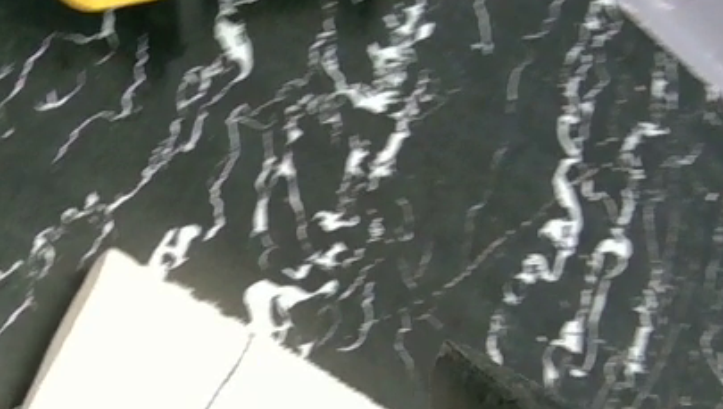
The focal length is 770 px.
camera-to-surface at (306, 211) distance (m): 0.381
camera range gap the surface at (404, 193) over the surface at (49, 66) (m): 0.088
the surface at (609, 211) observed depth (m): 0.504
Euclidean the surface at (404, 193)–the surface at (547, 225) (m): 0.099
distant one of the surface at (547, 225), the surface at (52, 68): surface at (547, 225)
